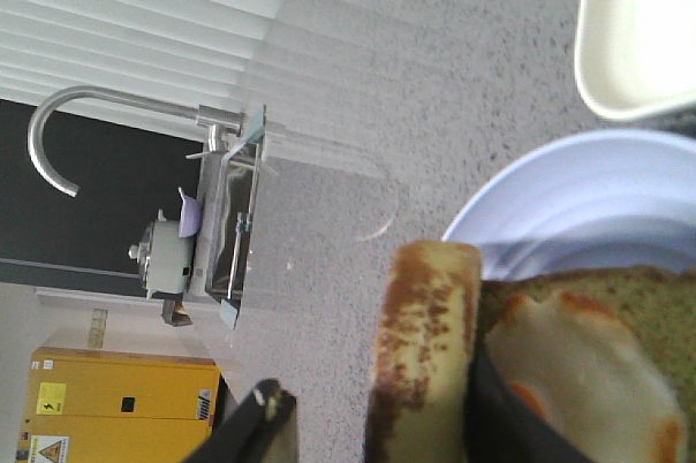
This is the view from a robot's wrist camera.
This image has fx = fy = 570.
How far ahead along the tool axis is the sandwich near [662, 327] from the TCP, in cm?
3.8 centimeters

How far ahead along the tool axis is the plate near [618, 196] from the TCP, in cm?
8.9 centimeters

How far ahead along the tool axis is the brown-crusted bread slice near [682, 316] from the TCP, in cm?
3.5 centimeters

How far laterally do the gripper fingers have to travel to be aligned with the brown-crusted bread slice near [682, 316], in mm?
78 millimeters to the right

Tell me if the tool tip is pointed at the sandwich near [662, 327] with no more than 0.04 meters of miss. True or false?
False

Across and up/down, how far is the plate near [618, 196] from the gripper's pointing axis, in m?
0.081 meters to the right, 0.025 meters up

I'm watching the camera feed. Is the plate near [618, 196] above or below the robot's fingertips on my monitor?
Above

